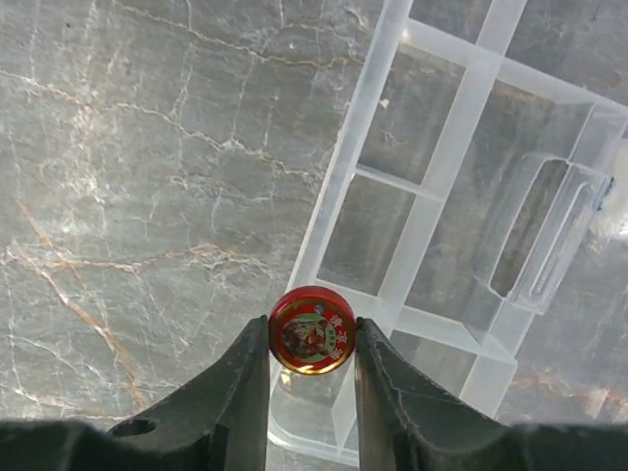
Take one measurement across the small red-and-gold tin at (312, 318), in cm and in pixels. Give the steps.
True span: about 2.5 cm
Opposite edges: (312, 286), (312, 374)
Apparent span = 374 - 286 = 88 px
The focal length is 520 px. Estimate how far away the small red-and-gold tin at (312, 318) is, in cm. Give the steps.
Depth = focal length * true span / apparent span = 520 * 2.5 / 88 = 14.8 cm
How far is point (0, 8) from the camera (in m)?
0.163
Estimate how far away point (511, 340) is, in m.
0.194
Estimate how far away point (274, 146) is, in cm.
18.1
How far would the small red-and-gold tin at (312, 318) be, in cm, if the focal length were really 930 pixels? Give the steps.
Depth = focal length * true span / apparent span = 930 * 2.5 / 88 = 26.4 cm
